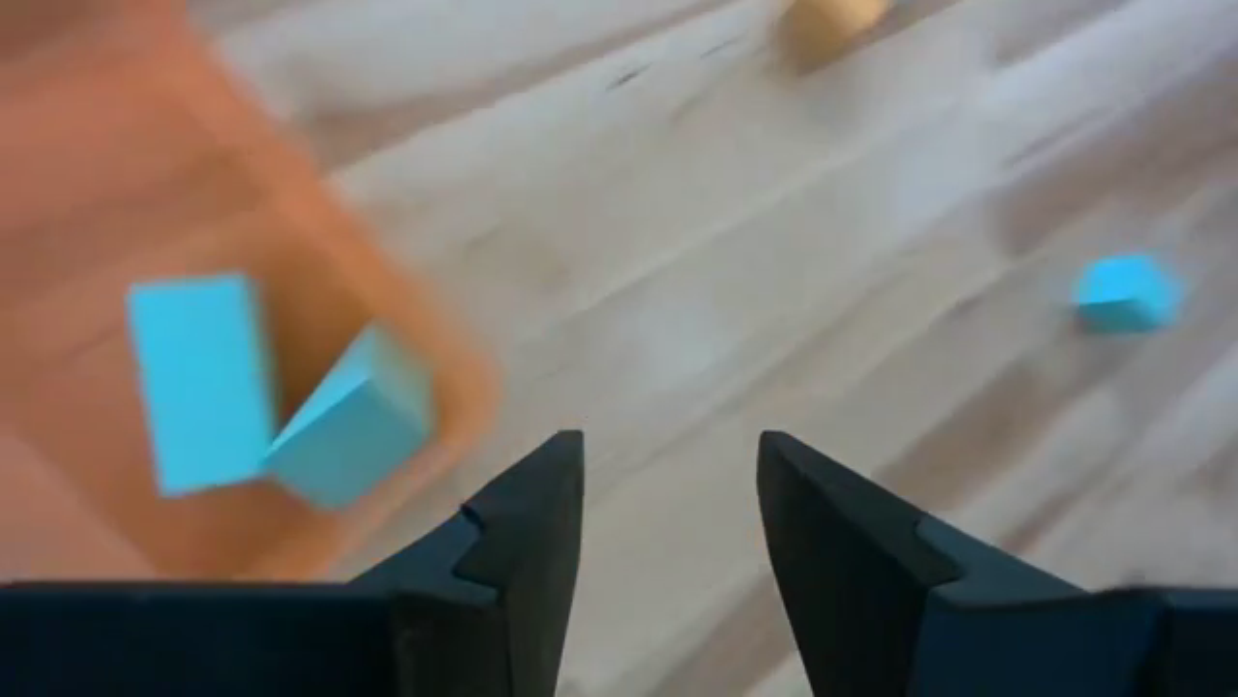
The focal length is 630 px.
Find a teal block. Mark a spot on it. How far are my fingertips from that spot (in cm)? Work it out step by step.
Where the fingertips would meet: pixel (681, 464), depth ~ 11.0 cm
Teal block: pixel (196, 326), depth ~ 18.3 cm
Ahead = object depth - fingertip depth = 18.3 - 11.0 = 7.3 cm
Right of the fingertips ~ -13.6 cm
Down from the fingertips ~ -2.7 cm
Straight-line distance = sqrt(ahead**2 + right**2 + down**2) = sqrt(7.3**2 + (-13.6)**2 + (-2.7)**2) = 15.7 cm
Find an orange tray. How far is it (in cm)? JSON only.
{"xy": [161, 186], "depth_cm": 20.9}
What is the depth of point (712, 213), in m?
0.276
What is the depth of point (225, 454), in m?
0.183
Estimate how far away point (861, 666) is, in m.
0.073
